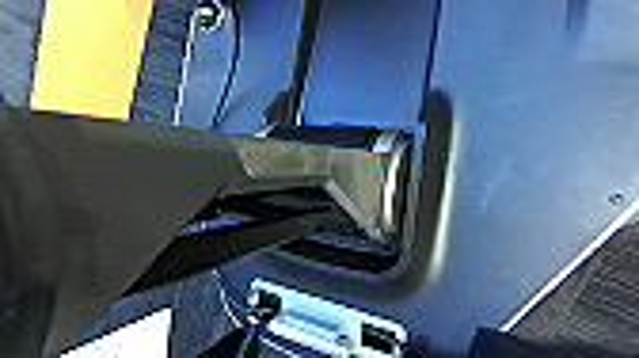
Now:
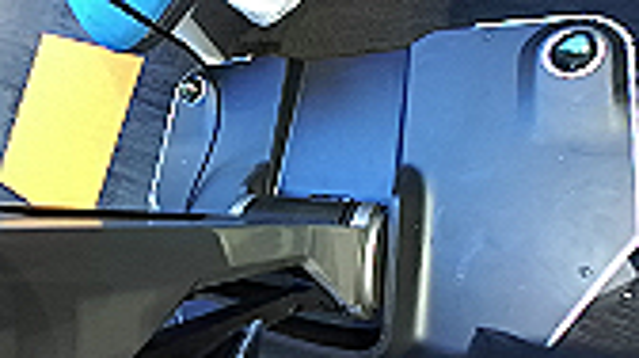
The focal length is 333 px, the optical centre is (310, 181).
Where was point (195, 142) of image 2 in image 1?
[214, 73]
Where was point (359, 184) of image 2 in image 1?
[383, 115]
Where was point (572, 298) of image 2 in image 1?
[598, 226]
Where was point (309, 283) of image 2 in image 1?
[330, 204]
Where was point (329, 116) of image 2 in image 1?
[353, 40]
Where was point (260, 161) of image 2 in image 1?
[282, 89]
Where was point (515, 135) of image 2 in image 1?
[558, 55]
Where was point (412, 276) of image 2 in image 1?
[434, 203]
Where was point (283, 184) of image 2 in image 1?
[305, 114]
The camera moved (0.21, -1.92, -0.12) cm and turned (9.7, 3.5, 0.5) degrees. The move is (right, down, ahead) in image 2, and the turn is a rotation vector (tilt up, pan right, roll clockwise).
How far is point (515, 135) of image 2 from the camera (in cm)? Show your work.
Same point in image 1: (558, 55)
Lens distortion: small
With the camera's turn undone = (558, 55) rotated by (-9.7, -3.5, -0.5) degrees = (517, 118)
Disparity in y = 118 - 135 = -17 px
Pixels from centre = 118 - 181 = -63 px
Depth = (focal length * move down - pixels from centre * move ahead) / disparity = (333 * (-1.92) - (-63) * (-0.12)) / (-17) = (-639.36 - 7.56) / (-17) = -646.92 / (-17) = 38.1 cm
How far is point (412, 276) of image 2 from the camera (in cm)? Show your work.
Same point in image 1: (434, 203)
Lens distortion: small
With the camera's turn undone = (434, 203) rotated by (-9.7, -3.5, -0.5) degrees = (415, 259)
Disparity in y = 259 - 276 = -17 px
Pixels from centre = 259 - 181 = 78 px
Depth = (focal length * move down - pixels from centre * move ahead) / disparity = (333 * (-1.92) - 78 * (-0.12)) / (-17) = (-639.36 - (-9.36)) / (-17) = -630 / (-17) = 37.1 cm
